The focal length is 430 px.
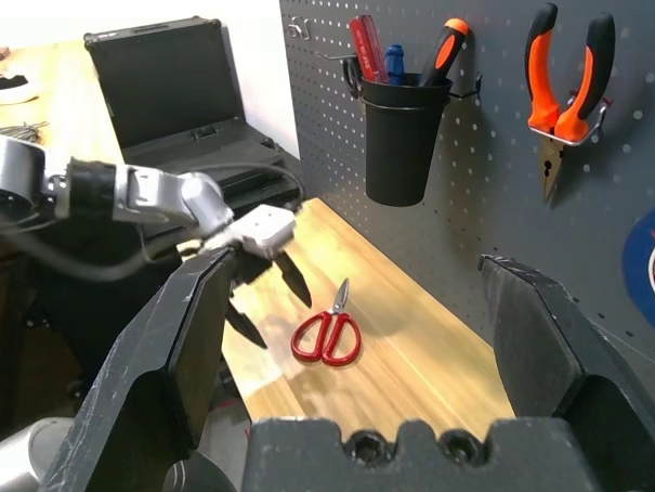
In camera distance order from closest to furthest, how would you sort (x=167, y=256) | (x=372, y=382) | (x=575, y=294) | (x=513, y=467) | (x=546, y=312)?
(x=513, y=467), (x=546, y=312), (x=575, y=294), (x=372, y=382), (x=167, y=256)

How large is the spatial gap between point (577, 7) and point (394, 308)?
396 millimetres

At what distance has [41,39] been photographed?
2028 millimetres

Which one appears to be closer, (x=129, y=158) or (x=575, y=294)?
(x=575, y=294)

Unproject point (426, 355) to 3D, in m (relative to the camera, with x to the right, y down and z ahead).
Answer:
(0.119, 0.133, 0.522)

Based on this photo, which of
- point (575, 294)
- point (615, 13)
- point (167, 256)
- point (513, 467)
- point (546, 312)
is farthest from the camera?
point (167, 256)

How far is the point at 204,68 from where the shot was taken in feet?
4.897

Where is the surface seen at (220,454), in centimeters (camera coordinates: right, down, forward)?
(-26.8, 52.0, 106.6)

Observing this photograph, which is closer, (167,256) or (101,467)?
(101,467)

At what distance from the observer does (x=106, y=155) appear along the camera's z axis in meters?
0.837

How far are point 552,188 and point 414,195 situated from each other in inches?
4.79

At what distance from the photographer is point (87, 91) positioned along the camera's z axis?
1.270 meters

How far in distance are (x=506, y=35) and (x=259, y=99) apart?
115.0 cm

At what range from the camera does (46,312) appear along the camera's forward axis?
97.4cm

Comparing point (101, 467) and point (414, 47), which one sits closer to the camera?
point (101, 467)

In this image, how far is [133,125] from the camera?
4.813 ft

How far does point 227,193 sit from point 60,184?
721mm

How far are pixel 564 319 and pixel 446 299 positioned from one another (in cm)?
50.3

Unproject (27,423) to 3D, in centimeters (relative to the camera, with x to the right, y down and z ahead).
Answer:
(-84.2, 49.7, 119.1)

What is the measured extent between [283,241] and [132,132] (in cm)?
127.6

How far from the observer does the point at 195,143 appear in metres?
1.403

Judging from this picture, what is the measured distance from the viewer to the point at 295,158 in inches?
50.33

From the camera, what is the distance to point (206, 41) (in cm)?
147.0
